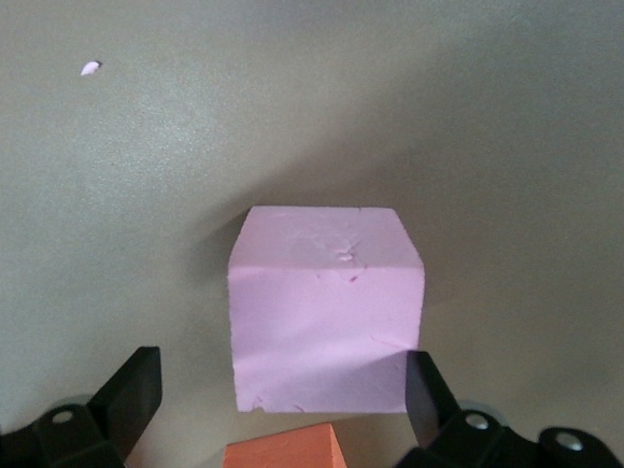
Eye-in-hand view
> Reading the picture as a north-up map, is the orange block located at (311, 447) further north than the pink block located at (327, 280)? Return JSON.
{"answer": "no"}
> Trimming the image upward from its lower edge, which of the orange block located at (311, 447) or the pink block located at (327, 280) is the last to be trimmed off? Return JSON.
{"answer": "the pink block"}
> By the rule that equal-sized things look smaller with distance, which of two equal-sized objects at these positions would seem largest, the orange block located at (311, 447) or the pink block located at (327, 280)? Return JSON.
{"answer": "the pink block"}
